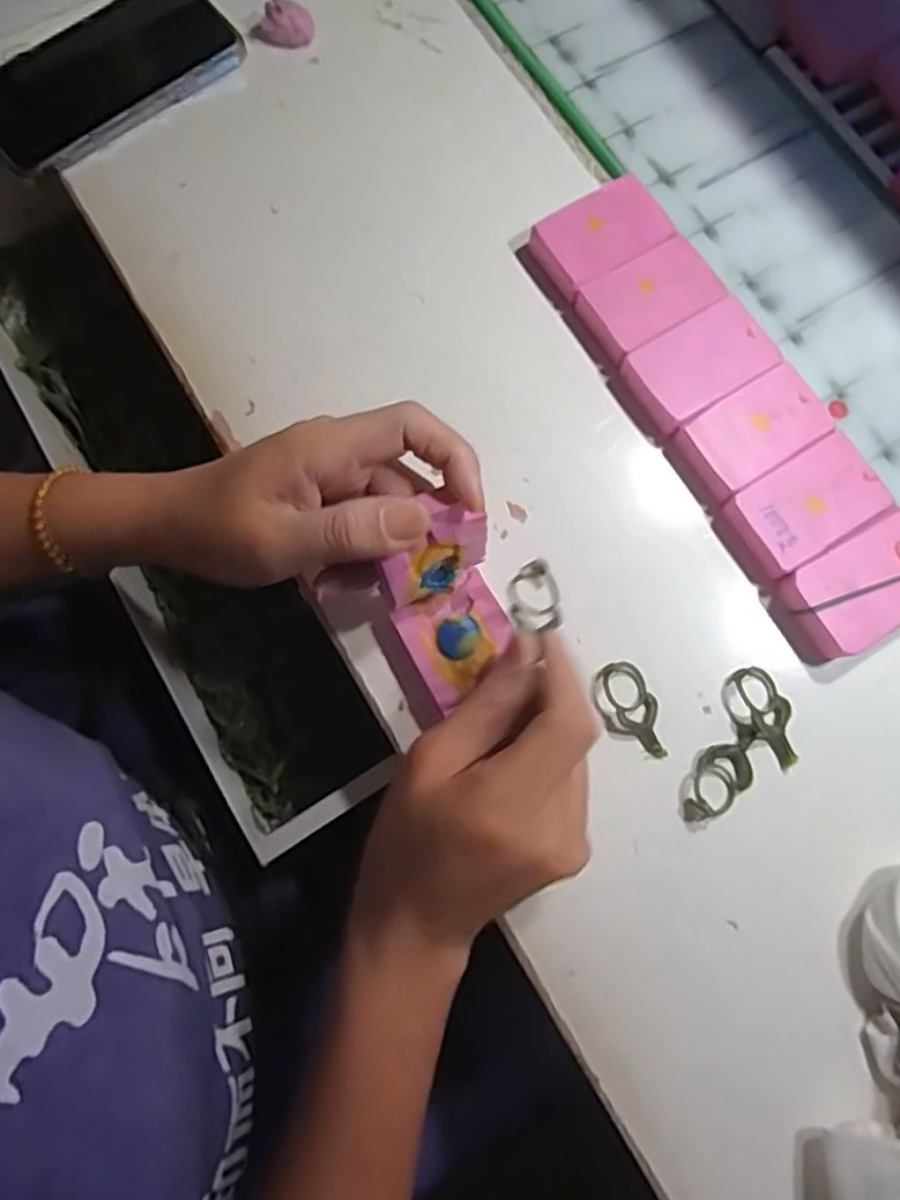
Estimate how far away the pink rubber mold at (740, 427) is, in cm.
35.3
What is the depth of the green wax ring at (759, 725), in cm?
32.6
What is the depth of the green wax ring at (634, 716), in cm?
32.6
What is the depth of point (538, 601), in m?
0.291
